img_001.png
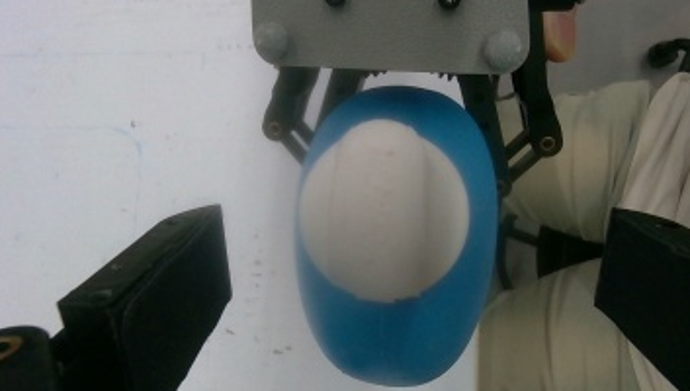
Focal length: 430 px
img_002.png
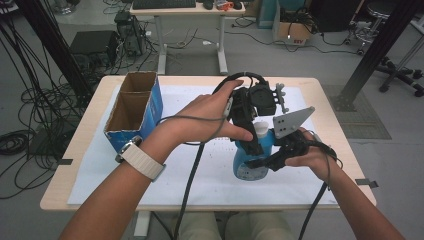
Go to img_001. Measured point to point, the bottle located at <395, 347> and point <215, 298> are 4.2 cm apart.
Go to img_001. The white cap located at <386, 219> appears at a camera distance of 8.0 cm.
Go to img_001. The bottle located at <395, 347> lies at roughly 9.7 cm from the camera.
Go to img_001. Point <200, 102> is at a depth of 39.7 cm.
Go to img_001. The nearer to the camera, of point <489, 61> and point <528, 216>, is point <489, 61>.
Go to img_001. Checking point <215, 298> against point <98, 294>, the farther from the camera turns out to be point <215, 298>.
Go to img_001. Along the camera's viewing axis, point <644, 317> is 7.9 cm out.
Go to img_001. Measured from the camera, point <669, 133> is 42.2 cm away.
